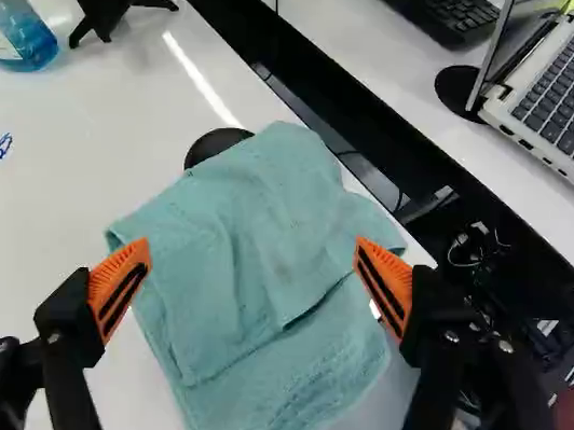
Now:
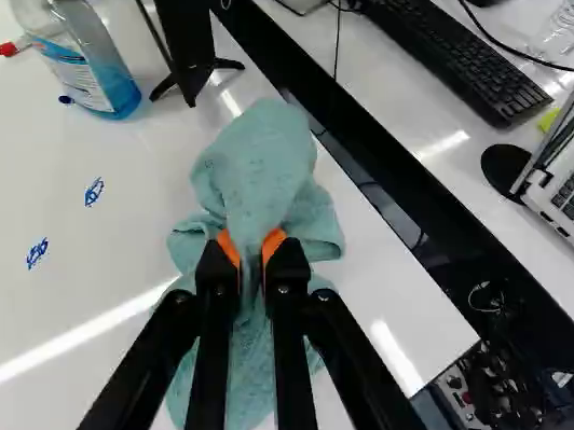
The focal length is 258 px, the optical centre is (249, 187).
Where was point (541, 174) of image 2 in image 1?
[499, 88]
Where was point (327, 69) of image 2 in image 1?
[268, 3]
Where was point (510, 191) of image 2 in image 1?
[466, 108]
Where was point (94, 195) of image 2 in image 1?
[1, 152]
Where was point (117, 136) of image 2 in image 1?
[30, 88]
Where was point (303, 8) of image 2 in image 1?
out of view
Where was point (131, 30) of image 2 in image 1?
out of view
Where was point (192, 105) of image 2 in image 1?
[106, 39]
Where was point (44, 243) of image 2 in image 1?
out of view
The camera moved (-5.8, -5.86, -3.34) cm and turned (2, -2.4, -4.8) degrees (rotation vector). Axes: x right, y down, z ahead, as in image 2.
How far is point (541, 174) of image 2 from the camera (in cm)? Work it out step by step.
Same point in image 1: (499, 88)
Lens distortion: too large to triangulate
Estimated depth: about 30.0 cm
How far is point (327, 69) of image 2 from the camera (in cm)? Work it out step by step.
Same point in image 1: (268, 3)
Lens distortion: small
With the camera's turn undone = (268, 3) rotated by (-2, 2.4, 4.8) degrees = (293, 18)
Shift in y = 18 - 69 = -51 px
Pixels from centre = 18 - 187 = -169 px
Depth = (focal length * move down - pixels from centre * move ahead) / shift = (258 * (-5.86) - (-169) * (-3.34)) / (-51) = (-1511.88 - 564.46) / (-51) = -2076.34 / (-51) = 40.7 cm
